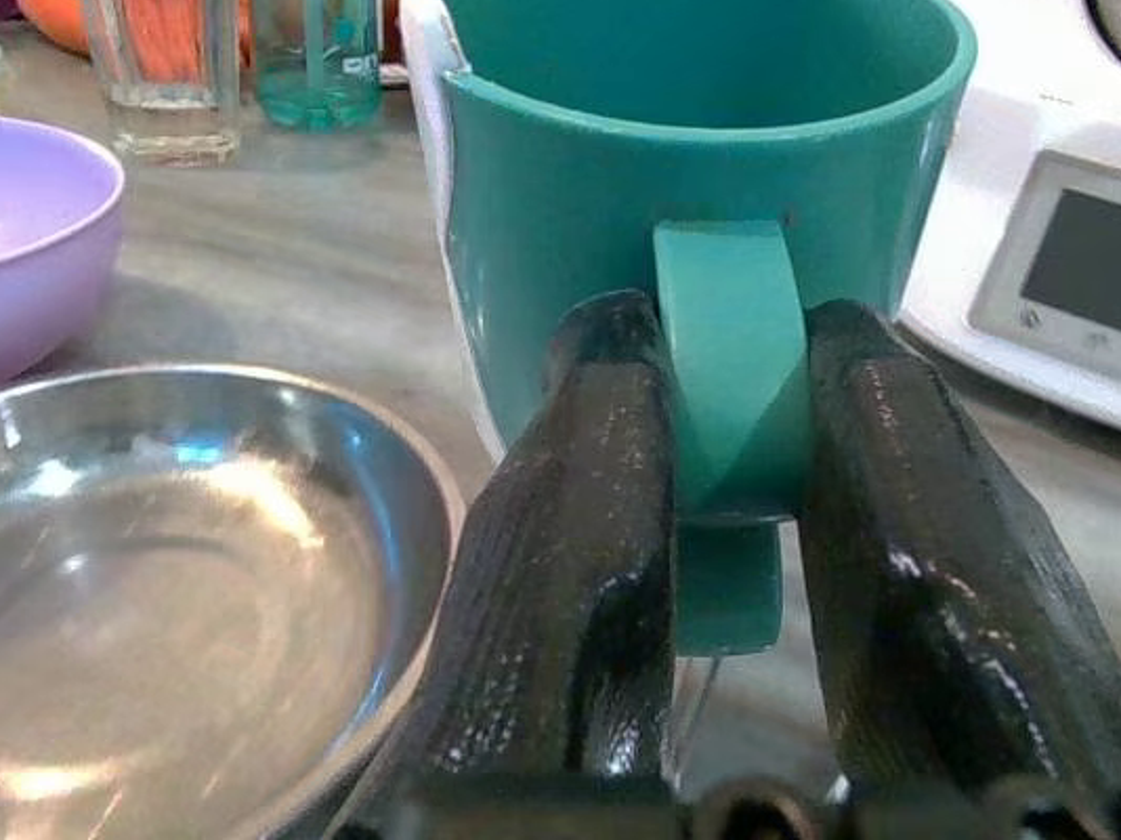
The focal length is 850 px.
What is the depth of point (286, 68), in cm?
46.6
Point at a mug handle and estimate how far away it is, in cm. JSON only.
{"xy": [731, 309], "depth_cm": 8.6}
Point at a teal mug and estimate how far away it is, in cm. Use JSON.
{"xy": [750, 179], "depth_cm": 9.1}
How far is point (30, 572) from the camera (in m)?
0.20
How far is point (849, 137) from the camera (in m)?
0.09
